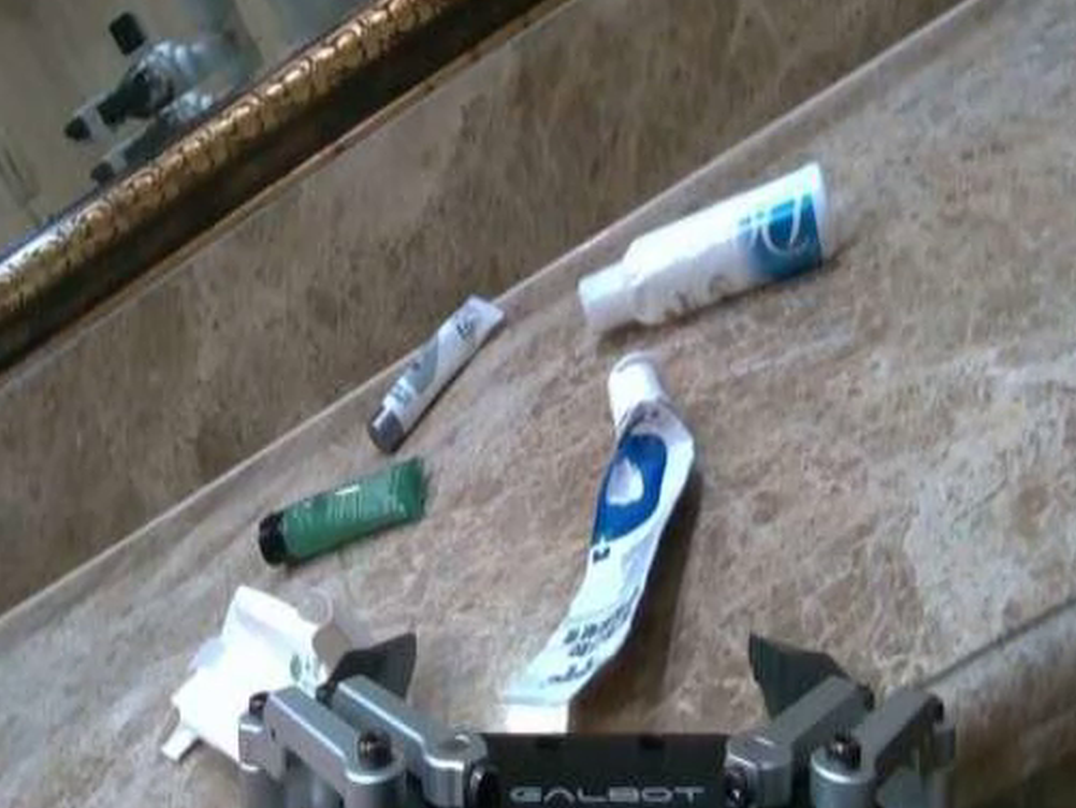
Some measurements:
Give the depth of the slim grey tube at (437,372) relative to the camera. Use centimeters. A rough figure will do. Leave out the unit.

47

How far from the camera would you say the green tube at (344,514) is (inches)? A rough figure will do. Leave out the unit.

16

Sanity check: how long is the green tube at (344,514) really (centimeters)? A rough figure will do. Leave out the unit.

10

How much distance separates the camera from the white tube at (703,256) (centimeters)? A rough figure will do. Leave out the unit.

38

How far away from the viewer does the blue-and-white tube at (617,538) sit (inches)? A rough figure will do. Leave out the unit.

12

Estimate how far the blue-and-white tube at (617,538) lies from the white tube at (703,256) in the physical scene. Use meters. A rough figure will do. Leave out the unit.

0.14

